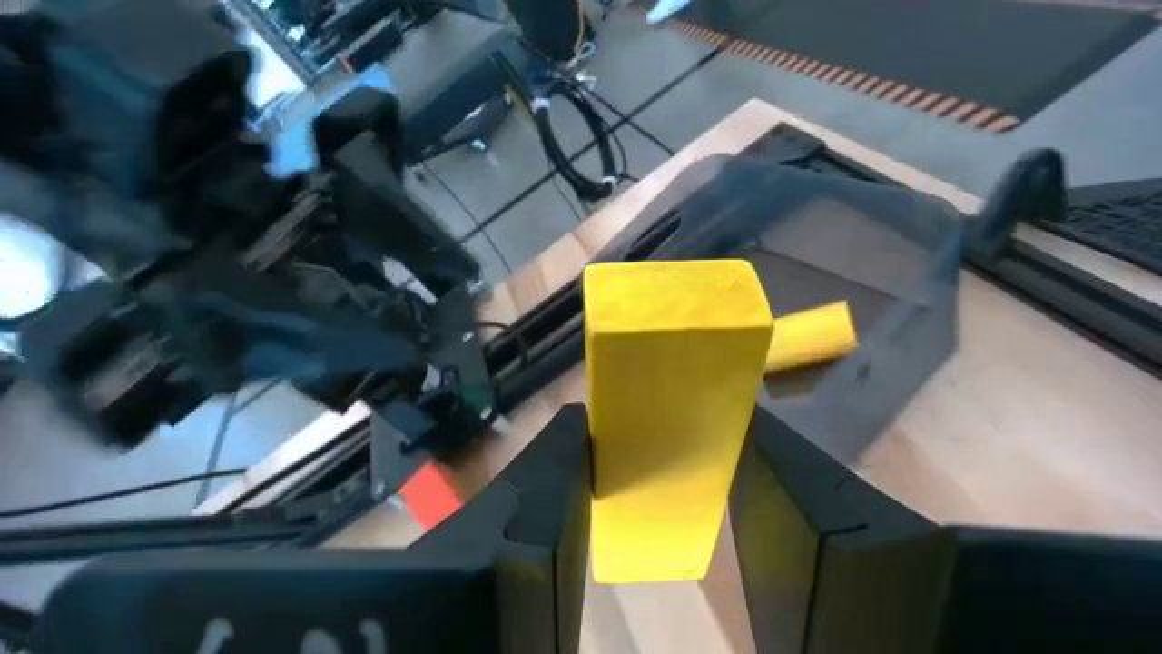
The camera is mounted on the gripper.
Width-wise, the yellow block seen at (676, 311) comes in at 2.4 cm.
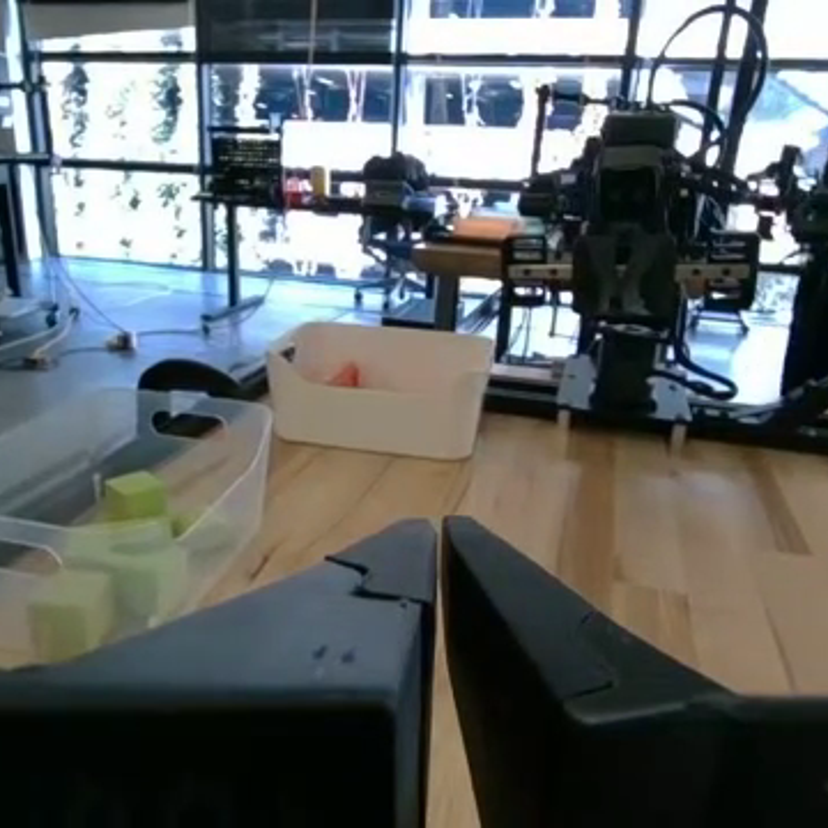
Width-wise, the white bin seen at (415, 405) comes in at 18.3 cm.
